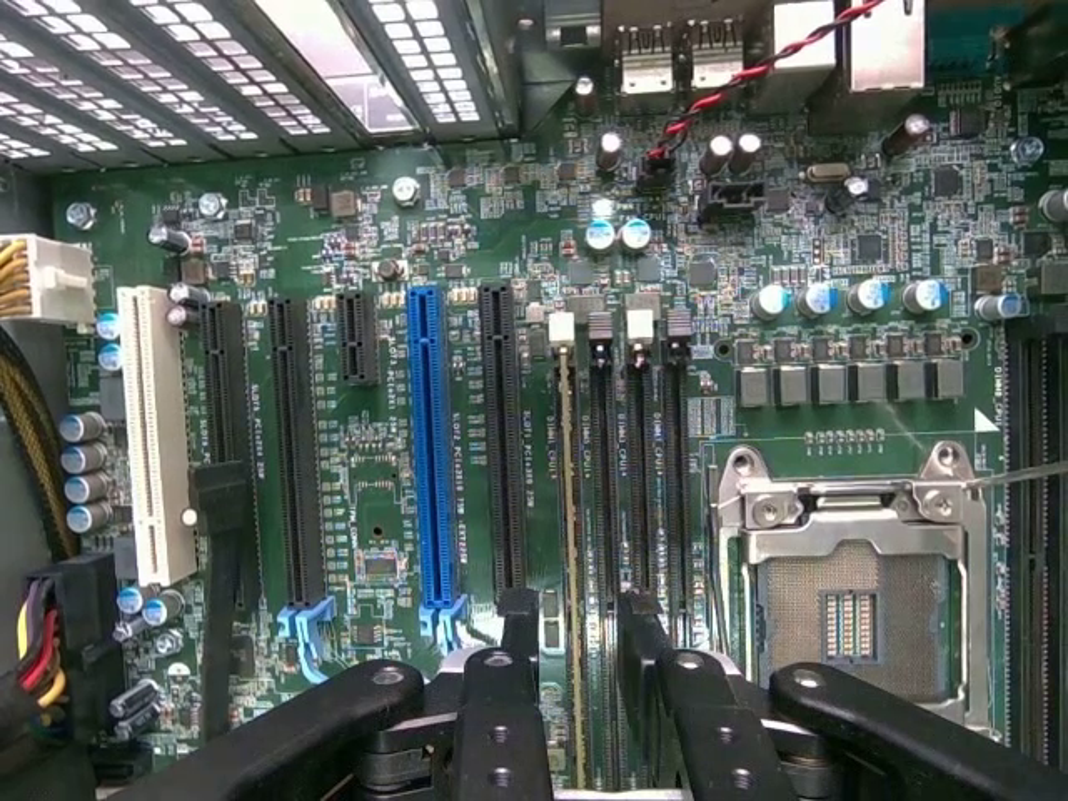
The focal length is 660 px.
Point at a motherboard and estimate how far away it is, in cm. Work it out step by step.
Location: (494, 367)
Opposite edges: (109, 469), (1005, 424)
Size in pixels = √((1005 − 109)² + (469 − 424)²) = 897 px
Physical size ≈ 26.6 cm
Depth = focal length × physical size / size in pixels = 660 × 26.6 / 897 = 19.6 cm
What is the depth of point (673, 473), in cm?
18.9
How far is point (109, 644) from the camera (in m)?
0.196
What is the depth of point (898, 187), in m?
0.182
